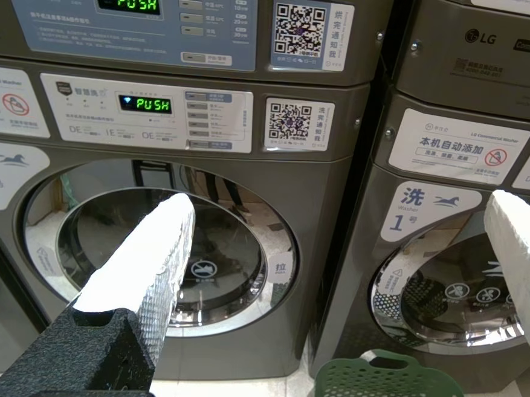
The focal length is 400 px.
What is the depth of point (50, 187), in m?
0.671
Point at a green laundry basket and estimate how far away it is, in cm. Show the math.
Position in the image: (388, 387)
Edges: (313, 387), (460, 387)
Size in the image = 460 - 313 = 147 px
Actual size ~ 38.5 cm
Depth = focal length * actual size / size in the image = 400 * 38.5 / 147 = 104.8 cm
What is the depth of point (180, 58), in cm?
51.7
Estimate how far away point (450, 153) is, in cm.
62.4
